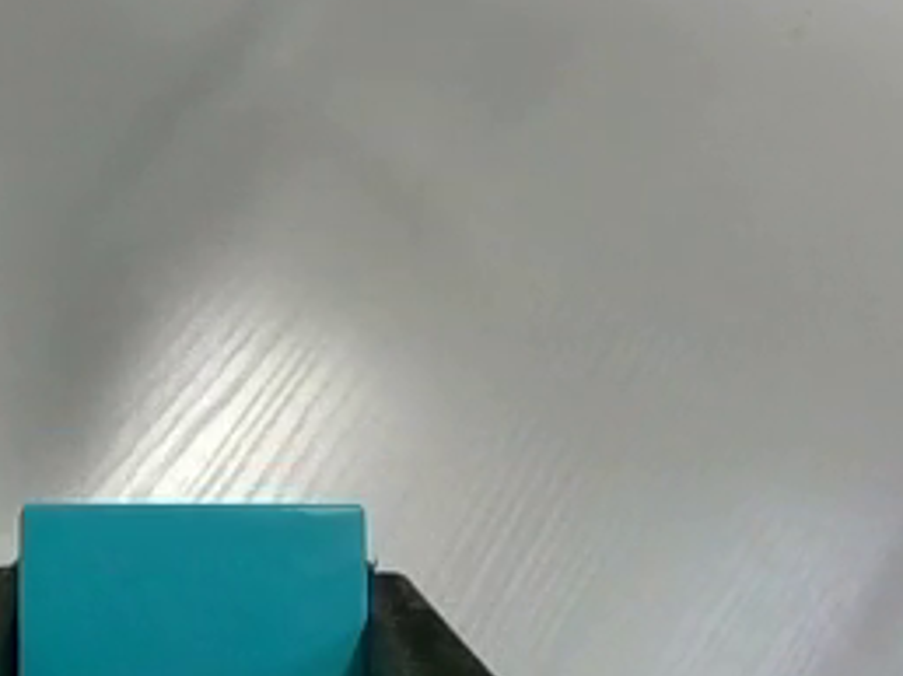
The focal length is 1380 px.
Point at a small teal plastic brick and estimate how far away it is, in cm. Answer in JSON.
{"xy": [159, 611], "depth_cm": 12.5}
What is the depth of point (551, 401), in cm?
38.1
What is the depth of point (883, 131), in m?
0.426
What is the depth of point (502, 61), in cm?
40.8
